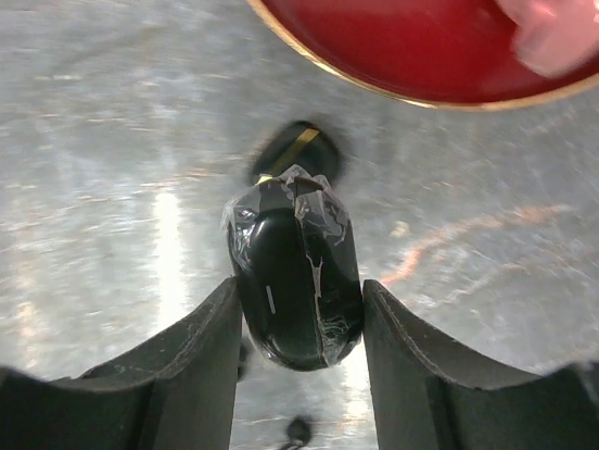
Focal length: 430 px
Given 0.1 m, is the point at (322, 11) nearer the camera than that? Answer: No.
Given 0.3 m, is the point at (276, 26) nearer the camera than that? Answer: Yes.
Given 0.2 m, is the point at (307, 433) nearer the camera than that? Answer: No.
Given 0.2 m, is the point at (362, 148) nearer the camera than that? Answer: No.
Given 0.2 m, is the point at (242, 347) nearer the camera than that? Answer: No.
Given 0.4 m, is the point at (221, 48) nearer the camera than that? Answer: Yes.
